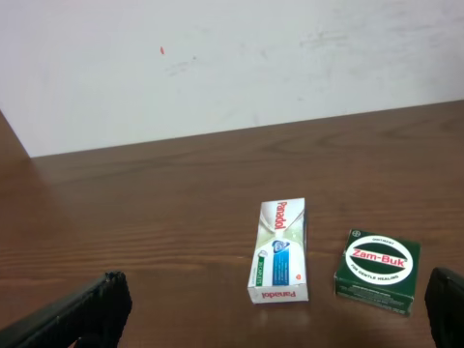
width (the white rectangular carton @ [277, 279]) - 47 millimeters
